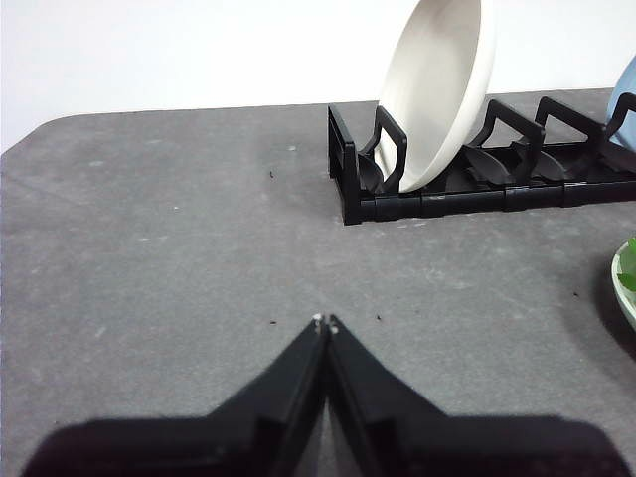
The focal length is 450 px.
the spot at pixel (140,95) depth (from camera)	70.1cm
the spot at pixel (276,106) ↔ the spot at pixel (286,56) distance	7.7cm
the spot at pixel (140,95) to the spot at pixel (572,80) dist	71.3cm
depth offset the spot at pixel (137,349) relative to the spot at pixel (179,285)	-5.2cm
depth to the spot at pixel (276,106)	72.1cm
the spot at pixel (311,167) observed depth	52.2cm
